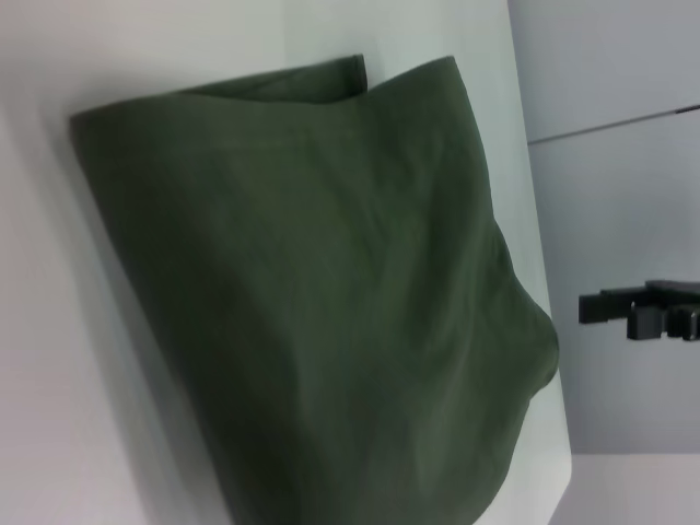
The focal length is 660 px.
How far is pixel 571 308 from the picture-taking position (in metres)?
0.788

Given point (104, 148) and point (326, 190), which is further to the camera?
point (326, 190)

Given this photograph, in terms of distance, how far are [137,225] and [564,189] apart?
66.5 centimetres

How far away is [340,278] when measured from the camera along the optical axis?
26.1 centimetres

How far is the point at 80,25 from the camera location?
205 mm

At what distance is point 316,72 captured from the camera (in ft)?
1.075

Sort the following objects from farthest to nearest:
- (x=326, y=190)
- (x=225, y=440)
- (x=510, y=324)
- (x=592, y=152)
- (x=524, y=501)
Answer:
1. (x=592, y=152)
2. (x=524, y=501)
3. (x=510, y=324)
4. (x=326, y=190)
5. (x=225, y=440)

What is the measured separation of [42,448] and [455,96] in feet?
0.828

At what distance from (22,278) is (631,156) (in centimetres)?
70.5

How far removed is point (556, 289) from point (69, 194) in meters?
0.689

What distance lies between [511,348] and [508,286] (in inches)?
1.49

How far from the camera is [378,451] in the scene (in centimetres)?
25.6

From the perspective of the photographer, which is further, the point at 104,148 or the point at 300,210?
the point at 300,210

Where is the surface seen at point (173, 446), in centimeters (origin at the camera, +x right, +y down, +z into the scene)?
(-5.4, 5.8, 21.4)

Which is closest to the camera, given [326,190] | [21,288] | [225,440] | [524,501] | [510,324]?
[21,288]

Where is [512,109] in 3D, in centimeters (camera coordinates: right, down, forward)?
(18.3, -16.9, 72.3)

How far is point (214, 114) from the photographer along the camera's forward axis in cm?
21.6

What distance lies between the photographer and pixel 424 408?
0.290 metres

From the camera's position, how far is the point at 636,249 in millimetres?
751

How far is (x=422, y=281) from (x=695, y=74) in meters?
0.551

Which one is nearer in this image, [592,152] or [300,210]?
[300,210]

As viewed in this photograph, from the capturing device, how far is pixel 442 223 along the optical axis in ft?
1.086

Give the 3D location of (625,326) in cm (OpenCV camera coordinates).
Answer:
(32.1, 6.8, 76.4)
